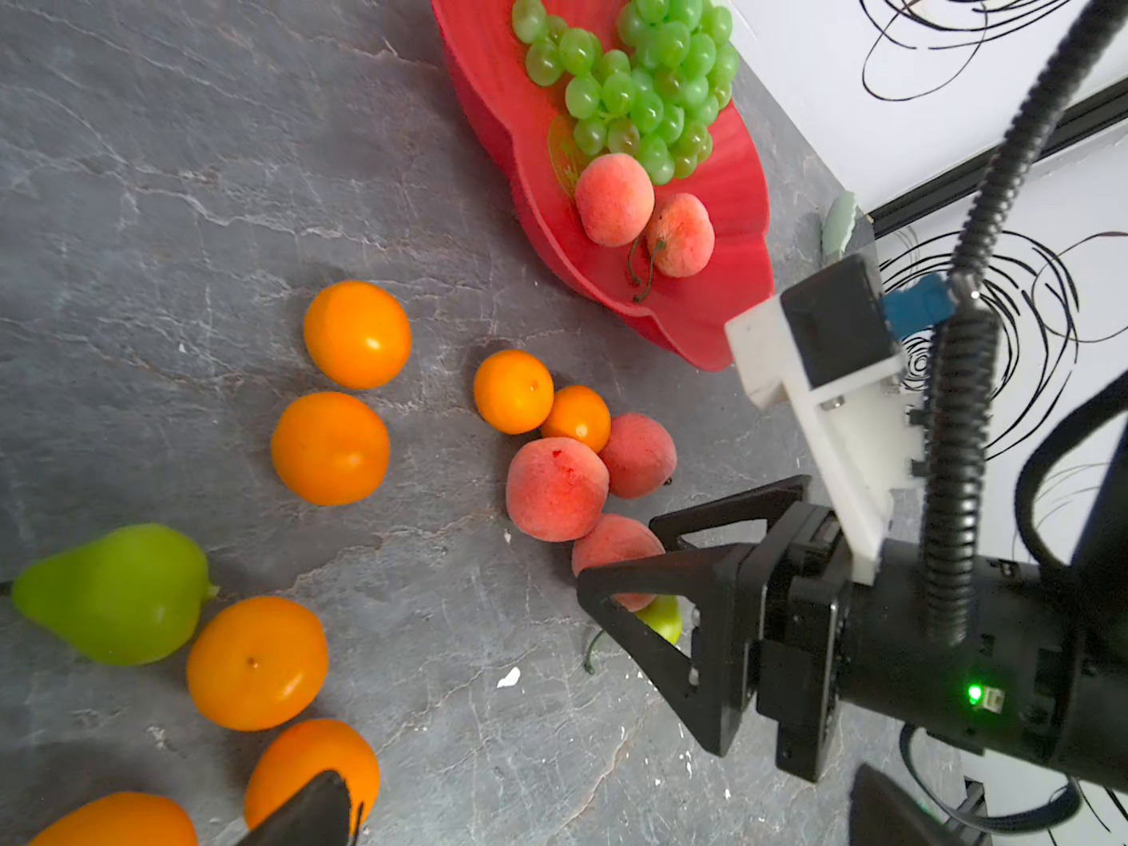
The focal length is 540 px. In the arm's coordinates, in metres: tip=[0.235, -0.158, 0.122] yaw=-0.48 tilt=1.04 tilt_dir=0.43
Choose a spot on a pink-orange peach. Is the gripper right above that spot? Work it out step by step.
Pink-orange peach: pixel (641, 450)
Where the gripper would land: (345, 726)
Gap right in the picture ≈ 0.109 m
Gap up in the picture ≈ 0.106 m
Picture right, in the arm's axes = (cos(yaw), sin(yaw)) = (cos(-0.48), sin(-0.48)) = (0.887, -0.462)
Picture up, in the arm's axes = (-sin(yaw), cos(yaw)) = (0.462, 0.887)
Move = gap right × picture right + gap up × picture up = 0.109 × (0.887, -0.462) + 0.106 × (0.462, 0.887) = (0.146, 0.044) m
New position = tip + move = (0.235, -0.158) + (0.146, 0.044) = (0.381, -0.114) m
Distance to move = √(0.146² + 0.044²) = 0.152 m
Lined up (within 0.02 m)? 0.152 ≥ 0.02, so no
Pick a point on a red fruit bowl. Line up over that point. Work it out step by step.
Red fruit bowl: pixel (476, 31)
Where the gripper would land: (345, 726)
Gap right in the picture ≈ 0.017 m
Gap up in the picture ≈ 0.279 m
Picture right, in the arm's axes = (cos(yaw), sin(yaw)) = (cos(-0.48), sin(-0.48)) = (0.887, -0.462)
Picture up, in the arm's axes = (-sin(yaw), cos(yaw)) = (0.462, 0.887)
Move = gap right × picture right + gap up × picture up = 0.017 × (0.887, -0.462) + 0.279 × (0.462, 0.887) = (0.144, 0.240) m
New position = tip + move = (0.235, -0.158) + (0.144, 0.240) = (0.379, 0.082) m
Distance to move = √(0.144² + 0.240²) = 0.280 m
Lined up already (within 0.02 m)? 0.280 ≥ 0.02, so no
